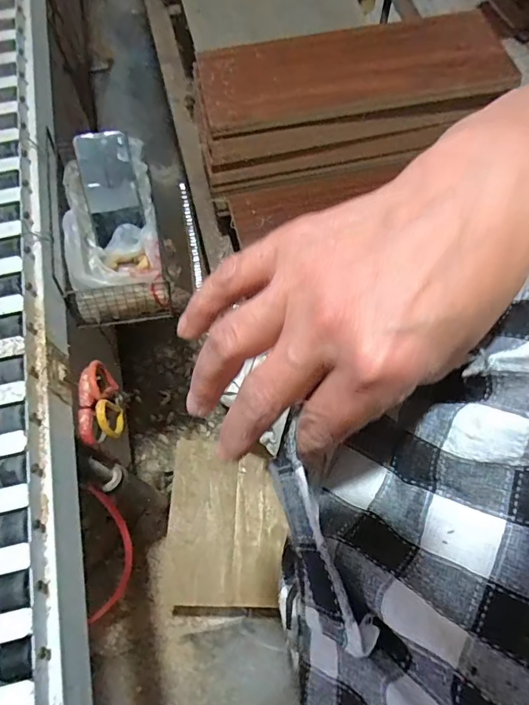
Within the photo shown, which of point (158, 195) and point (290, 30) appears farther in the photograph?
point (158, 195)

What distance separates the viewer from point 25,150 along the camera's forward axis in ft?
1.922

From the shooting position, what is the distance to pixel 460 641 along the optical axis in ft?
0.507

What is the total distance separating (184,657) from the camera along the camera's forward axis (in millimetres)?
1140

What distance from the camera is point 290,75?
68.8cm

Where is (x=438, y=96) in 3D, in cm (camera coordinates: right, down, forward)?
(26.5, -39.0, 69.9)

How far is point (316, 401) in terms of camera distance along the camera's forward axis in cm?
17.4

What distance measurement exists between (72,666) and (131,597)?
85.2cm

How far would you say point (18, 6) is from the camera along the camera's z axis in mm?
704

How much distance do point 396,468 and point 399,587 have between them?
57mm

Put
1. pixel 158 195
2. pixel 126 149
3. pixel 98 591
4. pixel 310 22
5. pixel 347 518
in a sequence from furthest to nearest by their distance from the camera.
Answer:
1. pixel 158 195
2. pixel 310 22
3. pixel 98 591
4. pixel 126 149
5. pixel 347 518

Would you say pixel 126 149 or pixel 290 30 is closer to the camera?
pixel 126 149

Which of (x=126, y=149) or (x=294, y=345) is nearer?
(x=294, y=345)

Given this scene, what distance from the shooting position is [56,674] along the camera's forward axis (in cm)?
37.8

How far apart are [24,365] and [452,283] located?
1.401ft

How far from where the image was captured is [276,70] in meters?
0.700

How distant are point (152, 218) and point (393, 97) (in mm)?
402

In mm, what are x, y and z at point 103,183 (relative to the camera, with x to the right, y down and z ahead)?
(-239, -251, 683)

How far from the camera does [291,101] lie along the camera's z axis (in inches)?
26.27

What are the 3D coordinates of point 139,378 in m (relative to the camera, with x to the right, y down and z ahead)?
(-0.397, 0.083, 1.459)

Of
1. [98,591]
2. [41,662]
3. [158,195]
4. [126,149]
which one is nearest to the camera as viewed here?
[41,662]

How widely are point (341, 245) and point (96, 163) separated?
62.1 cm

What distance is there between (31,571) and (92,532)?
79.1cm
